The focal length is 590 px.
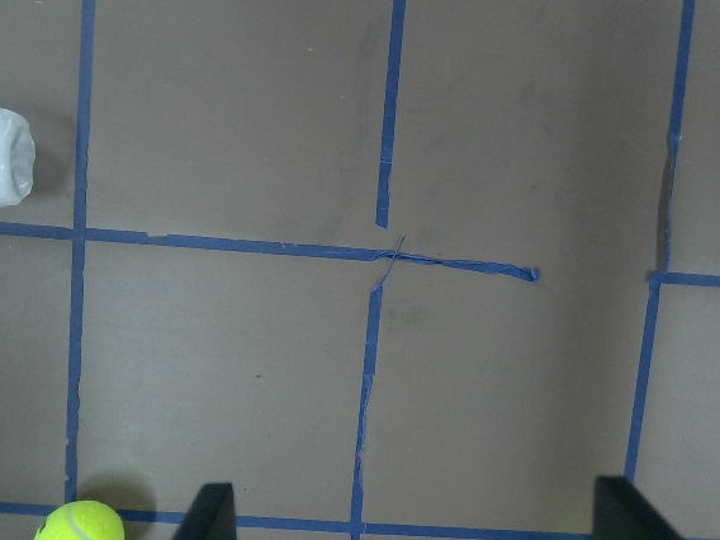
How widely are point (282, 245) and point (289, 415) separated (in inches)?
5.72

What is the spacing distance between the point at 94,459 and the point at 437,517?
0.988ft

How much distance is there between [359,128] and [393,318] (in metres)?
0.159

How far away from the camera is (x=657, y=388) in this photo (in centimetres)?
51.0

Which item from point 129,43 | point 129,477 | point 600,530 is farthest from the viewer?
point 129,477

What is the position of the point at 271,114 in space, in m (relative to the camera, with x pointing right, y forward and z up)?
(-0.071, 0.476, 0.125)

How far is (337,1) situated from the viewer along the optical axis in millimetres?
469

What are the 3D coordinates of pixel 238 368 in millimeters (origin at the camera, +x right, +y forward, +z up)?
(-102, 496, -83)

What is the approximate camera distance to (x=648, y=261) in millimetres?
498

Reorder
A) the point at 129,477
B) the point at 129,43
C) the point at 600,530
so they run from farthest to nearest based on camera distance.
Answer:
the point at 129,477, the point at 129,43, the point at 600,530

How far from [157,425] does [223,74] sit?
29.6 cm

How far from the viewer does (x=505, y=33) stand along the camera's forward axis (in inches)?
18.70

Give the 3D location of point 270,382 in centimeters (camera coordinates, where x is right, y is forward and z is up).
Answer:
(-7.6, 49.8, -9.5)

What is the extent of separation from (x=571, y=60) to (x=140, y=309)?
40.8 cm

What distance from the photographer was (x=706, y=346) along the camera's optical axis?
0.507 metres

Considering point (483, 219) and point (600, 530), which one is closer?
point (600, 530)

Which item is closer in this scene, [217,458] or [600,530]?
[600,530]

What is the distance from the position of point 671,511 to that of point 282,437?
13.99 inches

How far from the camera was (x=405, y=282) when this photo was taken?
0.493 meters

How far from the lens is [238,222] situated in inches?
19.05

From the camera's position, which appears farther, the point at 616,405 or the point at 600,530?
the point at 616,405

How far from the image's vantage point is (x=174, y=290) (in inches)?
19.20

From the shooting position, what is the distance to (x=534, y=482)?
1.690 feet
